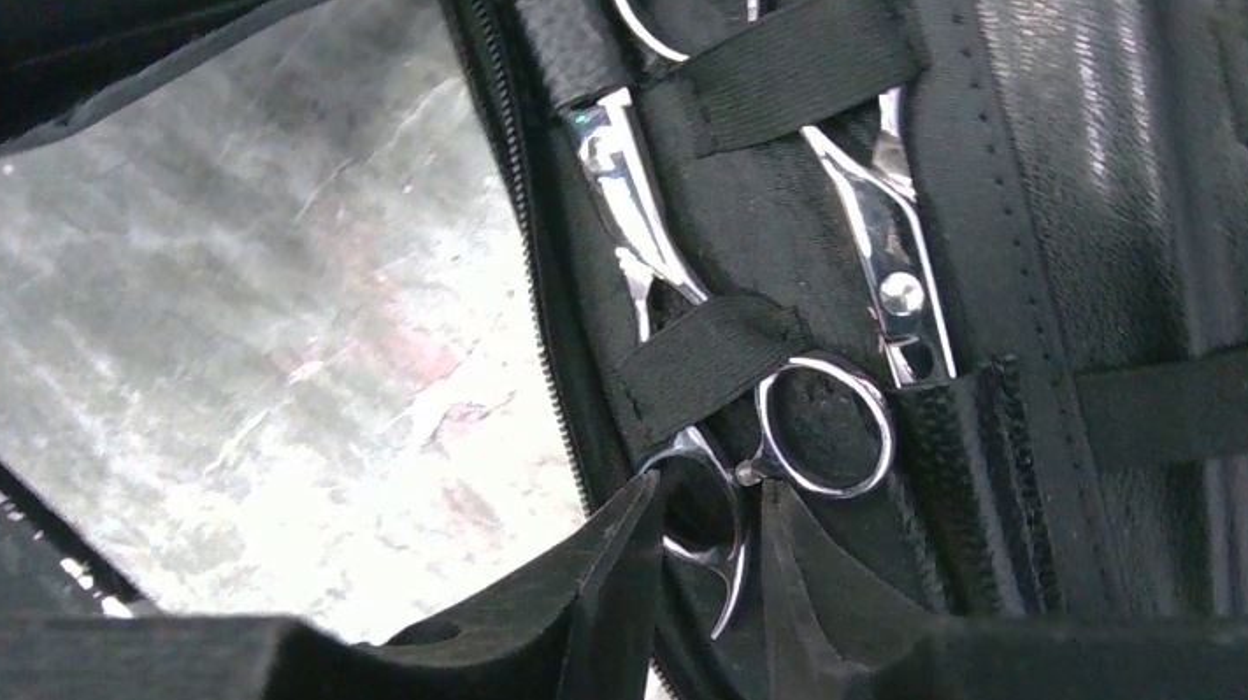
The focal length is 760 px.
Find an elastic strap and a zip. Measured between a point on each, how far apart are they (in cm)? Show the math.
Elastic strap: at (1208, 407), depth ≈ 12.6 cm
Zip: at (485, 71), depth ≈ 14.5 cm
Gap in the image plane ≈ 14.2 cm
Depth gap = 14.5 - 12.6 = 1.9 cm
Straight-line distance = sqrt(gap in the image plane^2 + depth gap^2) = sqrt(14.2^2 + 1.9^2) = 14.3 cm
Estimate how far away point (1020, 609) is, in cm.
14.0
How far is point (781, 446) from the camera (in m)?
0.15
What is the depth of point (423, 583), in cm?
18.9
